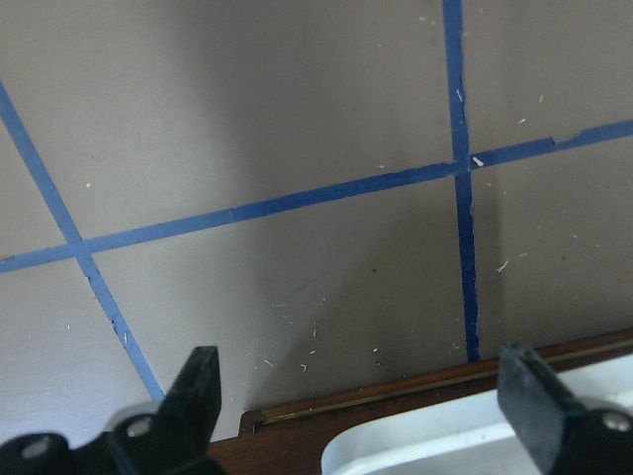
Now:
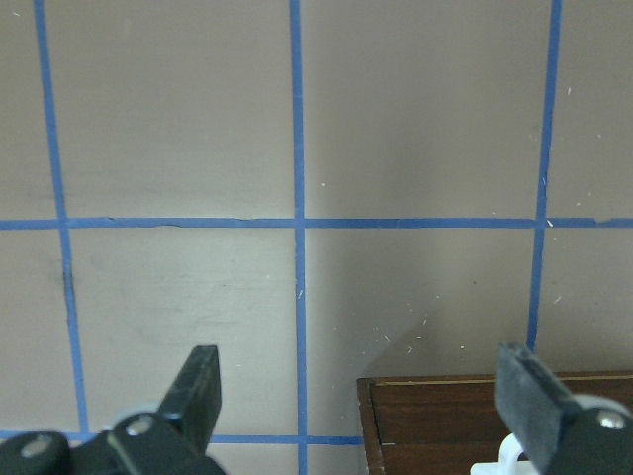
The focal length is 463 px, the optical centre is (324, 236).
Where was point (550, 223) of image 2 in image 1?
[478, 161]
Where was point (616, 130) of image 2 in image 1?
out of view
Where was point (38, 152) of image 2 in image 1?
out of view
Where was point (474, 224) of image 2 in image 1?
[354, 190]
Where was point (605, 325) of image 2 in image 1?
[577, 282]
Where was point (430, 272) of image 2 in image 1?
[305, 271]
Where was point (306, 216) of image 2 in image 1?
[84, 236]
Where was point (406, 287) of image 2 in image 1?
[274, 297]
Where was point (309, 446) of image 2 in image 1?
out of view
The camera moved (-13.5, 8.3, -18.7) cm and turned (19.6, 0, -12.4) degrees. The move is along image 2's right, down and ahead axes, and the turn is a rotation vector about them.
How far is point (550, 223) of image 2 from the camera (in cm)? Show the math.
Same point in image 1: (478, 161)
Lens distortion: small
With the camera's turn undone = (478, 161) rotated by (-19.6, 0, 12.4) degrees = (476, 355)
Parallax in y = 355 - 223 = 132 px
Pixels from centre = 355 - 236 = 119 px
Depth = (focal length × move down - pixels from centre × move ahead) / parallax = (463 × 8.3 - 119 × (-18.7)) / 132 = (3842.9 - (-2225.3)) / 132 = 6068.2 / 132 = 46.0 cm
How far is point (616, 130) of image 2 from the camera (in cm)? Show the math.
Same point in image 1: out of view, so can't triangulate
Depth ≈ 44.1 cm
